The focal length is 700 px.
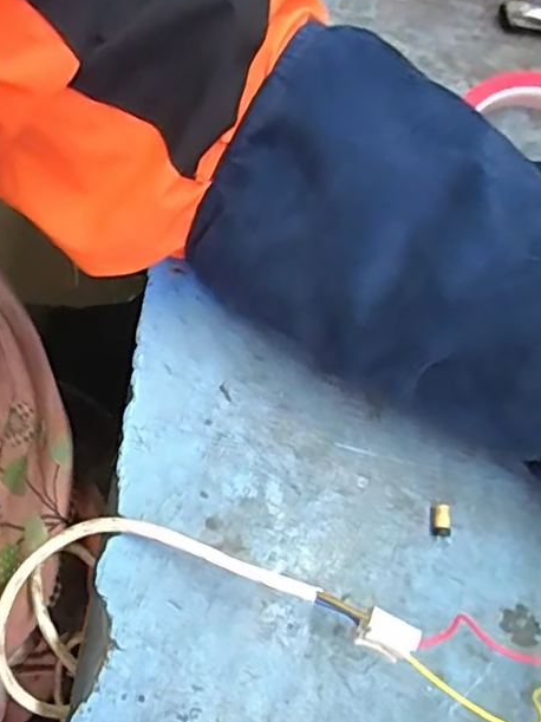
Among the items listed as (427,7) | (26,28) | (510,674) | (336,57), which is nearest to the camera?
(26,28)

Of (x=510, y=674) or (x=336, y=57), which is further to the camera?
(x=510, y=674)

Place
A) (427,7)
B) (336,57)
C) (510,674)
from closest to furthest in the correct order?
(336,57) → (510,674) → (427,7)

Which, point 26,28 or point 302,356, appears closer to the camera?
point 26,28

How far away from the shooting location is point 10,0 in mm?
217

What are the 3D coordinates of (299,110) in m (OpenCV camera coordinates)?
(0.008, -0.090, 0.278)

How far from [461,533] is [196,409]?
13.3cm

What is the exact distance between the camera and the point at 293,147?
27.6cm

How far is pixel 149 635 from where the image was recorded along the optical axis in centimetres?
28.5

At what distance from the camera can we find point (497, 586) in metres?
0.33

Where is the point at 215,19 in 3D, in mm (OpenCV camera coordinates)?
(-21, -113, 252)

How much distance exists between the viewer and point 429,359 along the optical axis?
0.28 m

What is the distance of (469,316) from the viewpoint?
0.27 metres

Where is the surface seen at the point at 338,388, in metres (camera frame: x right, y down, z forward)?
(0.029, 0.016, 0.342)

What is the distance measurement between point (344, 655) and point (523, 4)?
34.9 cm

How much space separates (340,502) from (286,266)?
112 mm

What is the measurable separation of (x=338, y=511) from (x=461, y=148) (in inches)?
6.11

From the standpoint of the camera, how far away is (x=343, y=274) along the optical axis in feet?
0.92

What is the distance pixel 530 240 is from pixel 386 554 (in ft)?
0.47

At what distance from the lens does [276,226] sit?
0.28m

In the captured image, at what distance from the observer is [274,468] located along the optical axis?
1.059 feet

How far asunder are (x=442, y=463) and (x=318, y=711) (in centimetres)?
12.6
